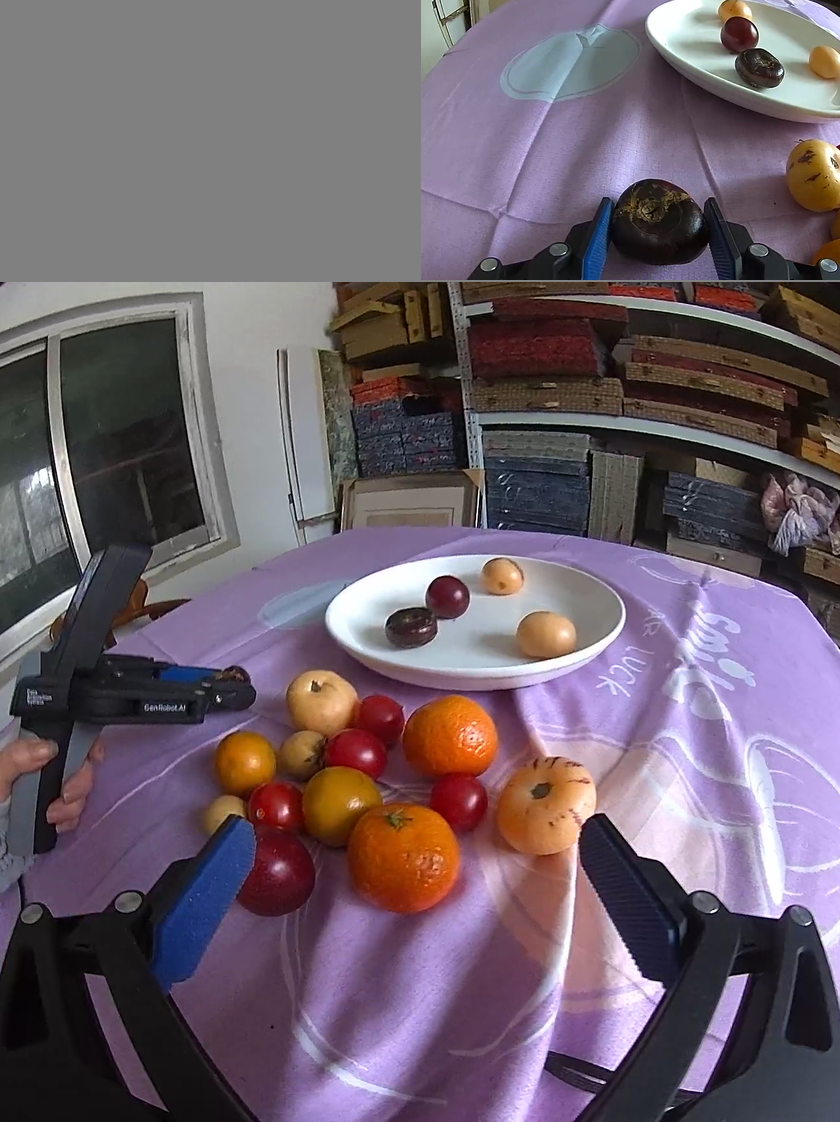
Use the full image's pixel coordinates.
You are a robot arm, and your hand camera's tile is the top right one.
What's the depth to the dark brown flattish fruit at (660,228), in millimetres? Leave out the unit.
101
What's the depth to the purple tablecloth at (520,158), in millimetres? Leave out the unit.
154
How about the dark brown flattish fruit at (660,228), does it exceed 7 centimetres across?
no
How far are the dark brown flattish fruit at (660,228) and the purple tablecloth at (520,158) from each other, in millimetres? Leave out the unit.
116
